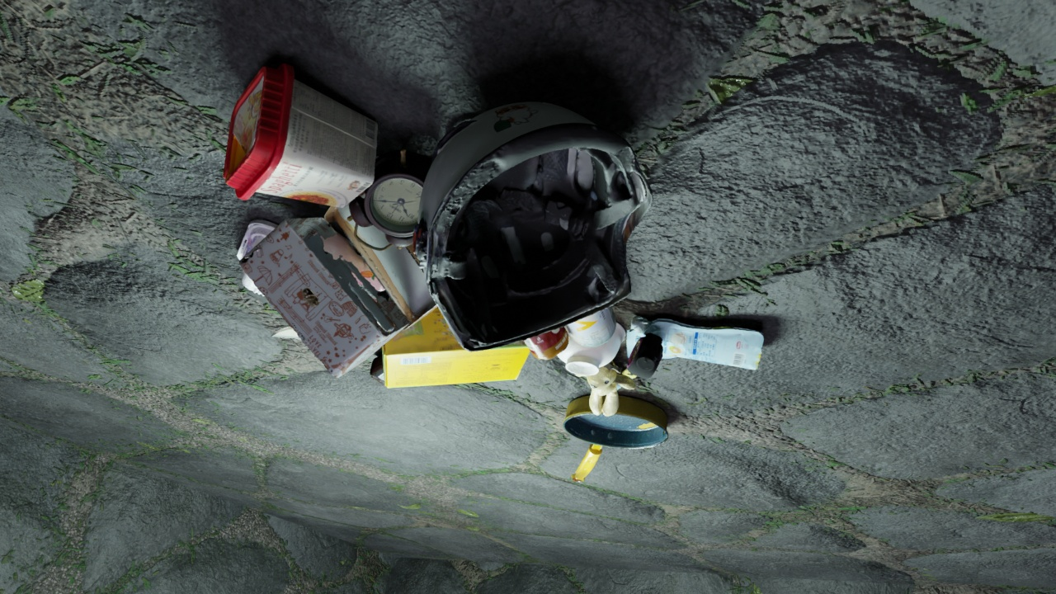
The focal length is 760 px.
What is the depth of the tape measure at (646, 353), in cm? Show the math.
Opposite edges: (658, 335), (636, 377)
Actual span ~ 6.6 cm
Apparent span = sqrt((658 - 636)**2 + (377 - 335)**2) = 47 px
Depth = focal length * actual span / apparent span = 760 * 6.6 / 47 = 106.7 cm
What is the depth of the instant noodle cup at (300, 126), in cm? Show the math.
Opposite edges: (228, 135), (377, 135)
Actual span ~ 15.0 cm
Apparent span = 377 - 228 = 149 px
Depth = focal length * actual span / apparent span = 760 * 15.0 / 149 = 76.5 cm
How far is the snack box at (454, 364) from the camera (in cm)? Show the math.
Opposite edges: (381, 359), (529, 350)
Actual span ~ 21.9 cm
Apparent span = sqrt((529 - 381)**2 + (359 - 350)**2) = 148 px
Depth = focal length * actual span / apparent span = 760 * 21.9 / 148 = 112.5 cm
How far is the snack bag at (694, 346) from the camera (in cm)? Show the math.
Opposite edges: (626, 334), (762, 350)
Actual span ~ 19.6 cm
Apparent span = sqrt((762 - 626)**2 + (350 - 334)**2) = 137 px
Depth = focal length * actual span / apparent span = 760 * 19.6 / 137 = 108.7 cm
